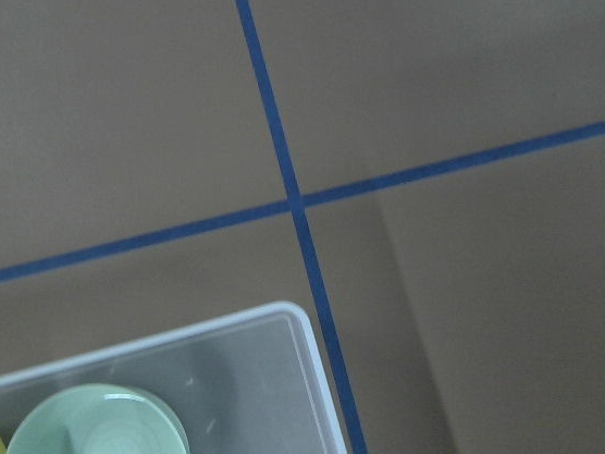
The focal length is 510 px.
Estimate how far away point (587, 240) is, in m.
0.356
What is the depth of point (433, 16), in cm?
38.5
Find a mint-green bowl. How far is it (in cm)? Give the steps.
Pixel: (93, 418)
Opposite edges: (24, 419), (177, 419)
Size in the image = 177 - 24 = 153 px
Physical size ≈ 10.1 cm
Distance from the camera = focal length * physical size / size in the image = 510 * 10.1 / 153 = 33.7 cm
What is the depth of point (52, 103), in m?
0.395
